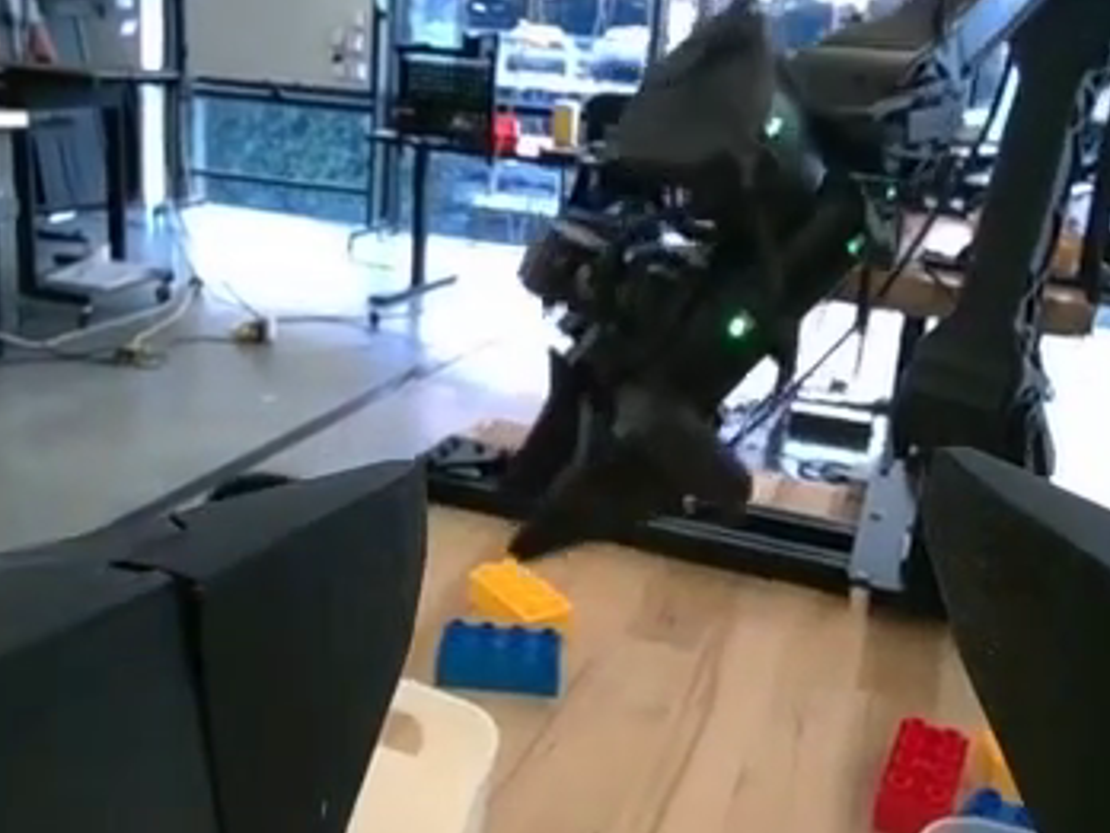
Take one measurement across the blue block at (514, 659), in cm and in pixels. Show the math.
Real size ≈ 6.3 cm
Endpoints: (437, 652), (558, 664)
Apparent size = √((558 - 437)² + (664 - 652)²) = 122 px
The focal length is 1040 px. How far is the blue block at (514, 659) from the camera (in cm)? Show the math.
Depth = focal length × real size / apparent size = 1040 × 6.3 / 122 = 53.7 cm
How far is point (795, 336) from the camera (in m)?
0.438
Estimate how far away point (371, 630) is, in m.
0.090
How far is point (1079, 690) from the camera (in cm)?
7.9
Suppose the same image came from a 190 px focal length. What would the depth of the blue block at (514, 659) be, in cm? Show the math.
Depth = focal length × real size / apparent size = 190 × 6.3 / 122 = 9.8 cm
